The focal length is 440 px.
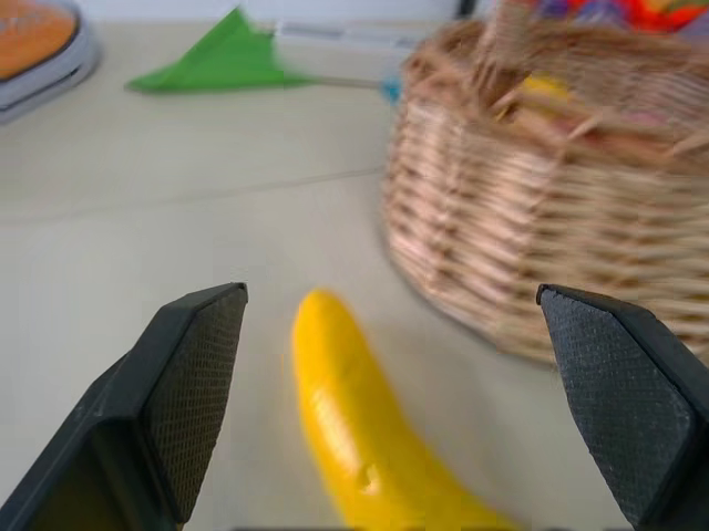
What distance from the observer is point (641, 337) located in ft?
0.229

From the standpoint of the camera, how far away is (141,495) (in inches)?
2.43

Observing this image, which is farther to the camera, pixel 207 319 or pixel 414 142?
pixel 414 142

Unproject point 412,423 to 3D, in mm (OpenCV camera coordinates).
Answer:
(22, 58, 163)

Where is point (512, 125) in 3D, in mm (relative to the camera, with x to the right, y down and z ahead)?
(54, -49, 147)

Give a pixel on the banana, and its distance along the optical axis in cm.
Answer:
(357, 438), 13.5 cm

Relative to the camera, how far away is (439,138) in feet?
0.573

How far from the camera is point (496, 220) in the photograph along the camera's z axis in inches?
6.49

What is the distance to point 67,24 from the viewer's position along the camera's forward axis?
1.199ft

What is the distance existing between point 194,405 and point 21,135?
334mm

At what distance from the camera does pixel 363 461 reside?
0.130 metres

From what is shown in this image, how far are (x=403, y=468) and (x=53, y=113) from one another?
0.364 metres

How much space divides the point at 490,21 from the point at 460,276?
0.316 feet

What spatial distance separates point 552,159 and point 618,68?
0.596 ft

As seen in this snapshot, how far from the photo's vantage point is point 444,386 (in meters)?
0.177

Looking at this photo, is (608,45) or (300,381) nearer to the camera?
(300,381)

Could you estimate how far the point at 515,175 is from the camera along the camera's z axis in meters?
0.153

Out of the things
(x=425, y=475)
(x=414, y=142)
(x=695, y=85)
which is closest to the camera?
(x=425, y=475)
